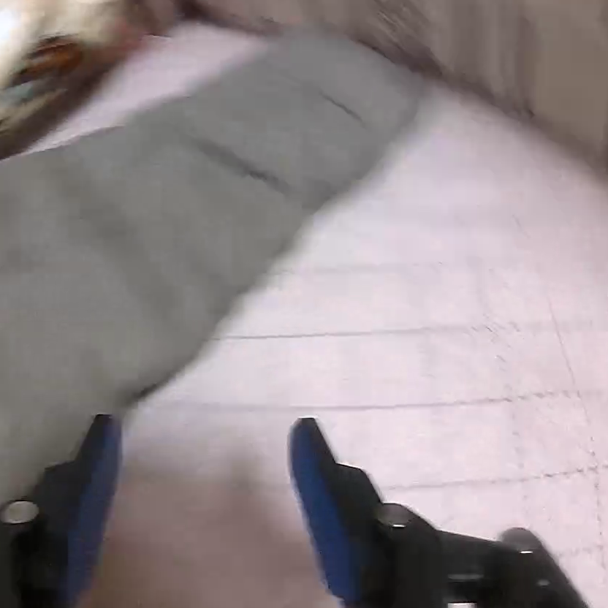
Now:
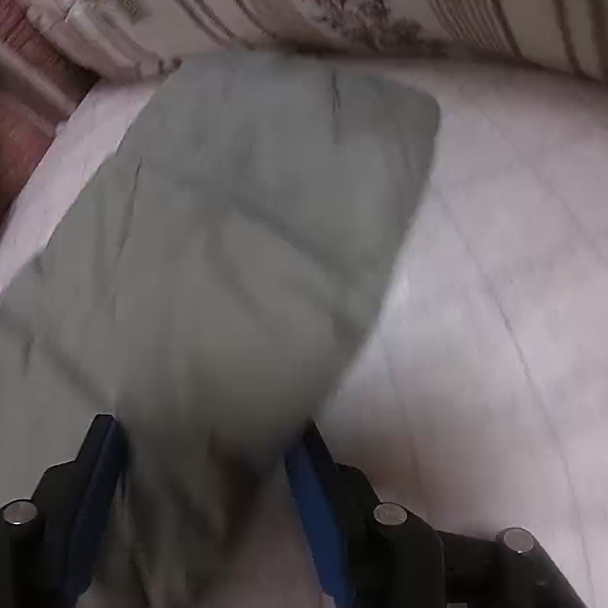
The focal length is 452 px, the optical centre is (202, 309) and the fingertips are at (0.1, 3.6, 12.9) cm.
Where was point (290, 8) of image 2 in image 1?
[370, 22]
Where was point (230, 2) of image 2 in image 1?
[337, 5]
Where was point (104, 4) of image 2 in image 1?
out of view
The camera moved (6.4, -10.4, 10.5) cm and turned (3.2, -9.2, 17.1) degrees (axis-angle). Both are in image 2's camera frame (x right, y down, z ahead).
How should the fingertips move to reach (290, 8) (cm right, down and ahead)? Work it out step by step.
In image 1: (370, 22)
Lens distortion: too large to triangulate
Depth by eye: about 15.7 cm
Right of the camera: about 3.7 cm
Down from the camera: about -12.7 cm
From the fingertips = (right, down, depth) - fingertips = (3.7, -12.7, 15.7) - (0.1, 3.6, 12.9) = (3.6, -16.3, 2.8) cm
Would closing now pinch that exact spot? no
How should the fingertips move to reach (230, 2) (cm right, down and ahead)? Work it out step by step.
In image 1: (337, 5)
Lens distortion: too large to triangulate
Depth by eye: about 17.3 cm
Right of the camera: about 1.3 cm
Down from the camera: about -14.2 cm
From the fingertips = (right, down, depth) - fingertips = (1.3, -14.2, 17.3) - (0.1, 3.6, 12.9) = (1.2, -17.8, 4.4) cm
Would closing now pinch that exact spot? no
